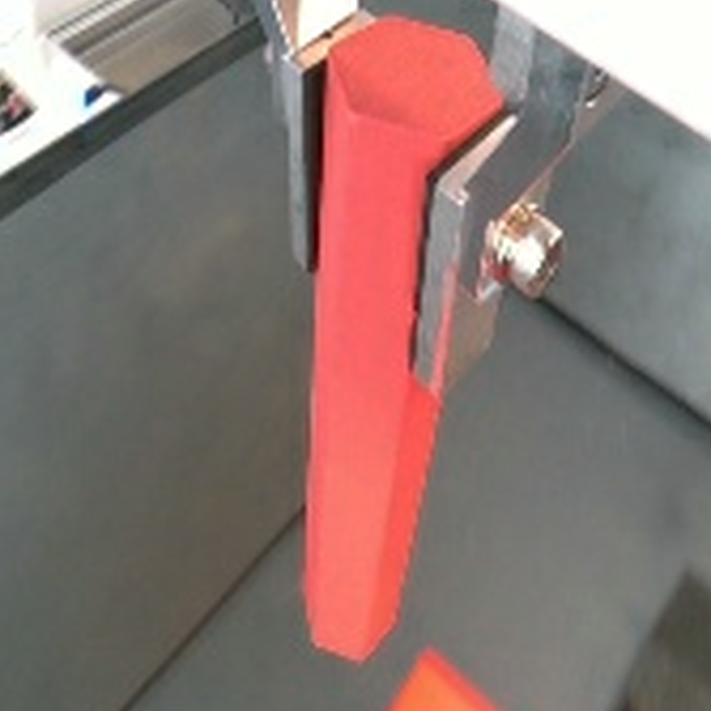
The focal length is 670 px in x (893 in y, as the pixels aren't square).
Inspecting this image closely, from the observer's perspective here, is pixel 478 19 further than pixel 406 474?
Yes

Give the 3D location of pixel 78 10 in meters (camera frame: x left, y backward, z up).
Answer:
(0.341, -0.837, 0.318)

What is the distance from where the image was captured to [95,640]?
1.205 ft

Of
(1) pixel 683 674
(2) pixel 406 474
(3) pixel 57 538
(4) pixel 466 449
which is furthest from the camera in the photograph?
(4) pixel 466 449

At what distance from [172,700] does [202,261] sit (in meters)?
0.199

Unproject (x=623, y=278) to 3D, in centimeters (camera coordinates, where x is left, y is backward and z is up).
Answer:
(-20.7, -52.2, 4.4)

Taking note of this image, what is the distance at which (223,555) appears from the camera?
16.22 inches

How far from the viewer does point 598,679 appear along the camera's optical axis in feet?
1.291

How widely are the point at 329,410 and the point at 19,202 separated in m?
0.273

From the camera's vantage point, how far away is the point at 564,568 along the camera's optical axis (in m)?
0.432

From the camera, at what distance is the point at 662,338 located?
505 mm

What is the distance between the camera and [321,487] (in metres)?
0.182

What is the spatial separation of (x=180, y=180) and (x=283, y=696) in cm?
24.0

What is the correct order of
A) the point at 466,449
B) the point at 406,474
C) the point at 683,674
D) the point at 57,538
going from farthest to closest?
the point at 466,449 → the point at 683,674 → the point at 57,538 → the point at 406,474

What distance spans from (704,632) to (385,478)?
30.9 cm

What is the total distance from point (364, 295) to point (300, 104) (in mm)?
34

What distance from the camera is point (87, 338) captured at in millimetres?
373

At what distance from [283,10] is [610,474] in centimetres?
41.6

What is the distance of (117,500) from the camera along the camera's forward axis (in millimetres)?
378

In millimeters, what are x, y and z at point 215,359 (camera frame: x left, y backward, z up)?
(87, -415, -2)

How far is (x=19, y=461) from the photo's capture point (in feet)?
1.147

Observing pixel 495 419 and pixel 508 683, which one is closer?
pixel 508 683

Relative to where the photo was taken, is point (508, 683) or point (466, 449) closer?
point (508, 683)
